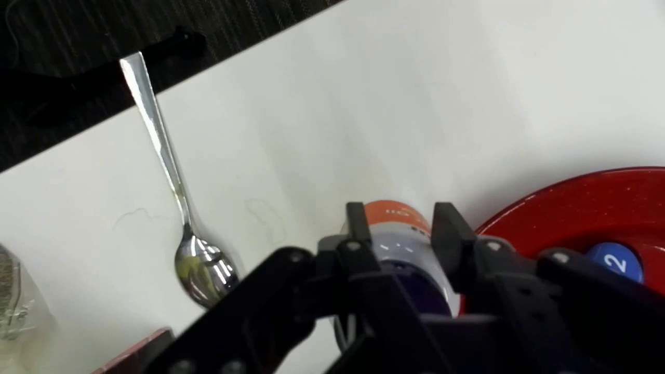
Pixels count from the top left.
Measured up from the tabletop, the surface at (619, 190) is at 2 centimetres.
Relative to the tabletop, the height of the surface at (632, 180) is 2 centimetres.
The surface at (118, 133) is 0 centimetres above the tabletop.
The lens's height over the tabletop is 26 centimetres.
